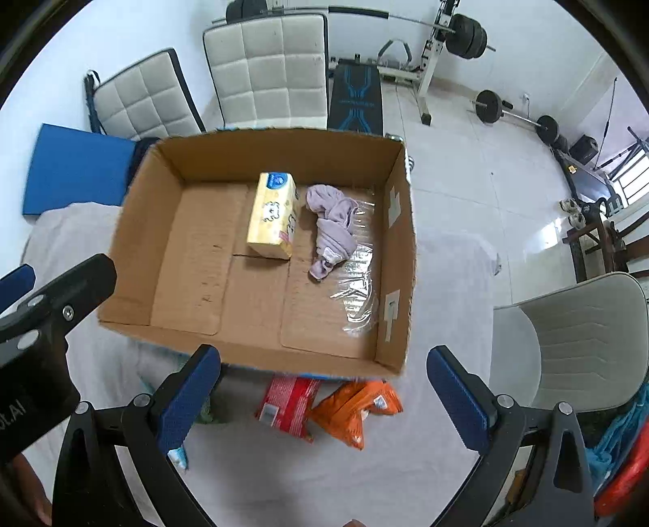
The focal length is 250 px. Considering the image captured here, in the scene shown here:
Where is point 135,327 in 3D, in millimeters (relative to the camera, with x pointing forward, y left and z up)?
(235, 229, -63)

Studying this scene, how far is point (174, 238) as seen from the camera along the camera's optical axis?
319mm

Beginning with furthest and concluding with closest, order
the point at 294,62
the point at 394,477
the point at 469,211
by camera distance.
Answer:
the point at 469,211 > the point at 294,62 > the point at 394,477

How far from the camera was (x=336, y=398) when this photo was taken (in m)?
0.266

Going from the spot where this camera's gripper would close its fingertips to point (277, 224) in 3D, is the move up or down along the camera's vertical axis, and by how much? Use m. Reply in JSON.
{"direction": "up", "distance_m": 0.091}

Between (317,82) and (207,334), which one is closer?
(207,334)

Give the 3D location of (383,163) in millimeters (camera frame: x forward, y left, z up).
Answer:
(278, -72, 136)

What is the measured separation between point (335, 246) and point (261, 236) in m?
0.080

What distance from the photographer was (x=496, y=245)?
1056 mm

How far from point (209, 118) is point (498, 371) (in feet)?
4.208

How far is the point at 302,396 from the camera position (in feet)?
0.835

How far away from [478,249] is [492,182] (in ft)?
4.040

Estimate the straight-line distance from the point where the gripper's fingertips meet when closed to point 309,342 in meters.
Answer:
0.164

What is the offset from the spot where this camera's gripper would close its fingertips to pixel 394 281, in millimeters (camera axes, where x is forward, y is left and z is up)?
(121, -70, 30)

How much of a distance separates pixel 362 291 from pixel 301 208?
0.136 m

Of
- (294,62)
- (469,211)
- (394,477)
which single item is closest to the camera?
(394,477)

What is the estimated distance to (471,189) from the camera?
1.136 m

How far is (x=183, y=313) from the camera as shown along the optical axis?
295mm

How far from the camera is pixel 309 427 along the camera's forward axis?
0.265 m

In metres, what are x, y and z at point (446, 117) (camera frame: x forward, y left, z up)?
(1.293, -0.824, 1.063)

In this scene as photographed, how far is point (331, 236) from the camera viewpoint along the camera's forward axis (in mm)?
274

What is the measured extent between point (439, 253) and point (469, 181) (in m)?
1.157

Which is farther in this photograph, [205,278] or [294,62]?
[294,62]

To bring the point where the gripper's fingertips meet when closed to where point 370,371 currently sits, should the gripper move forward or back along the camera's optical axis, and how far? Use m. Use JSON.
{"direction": "forward", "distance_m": 0.079}

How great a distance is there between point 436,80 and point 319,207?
1.935 m

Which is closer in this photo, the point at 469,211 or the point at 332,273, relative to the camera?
the point at 332,273

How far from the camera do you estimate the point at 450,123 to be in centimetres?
127.7
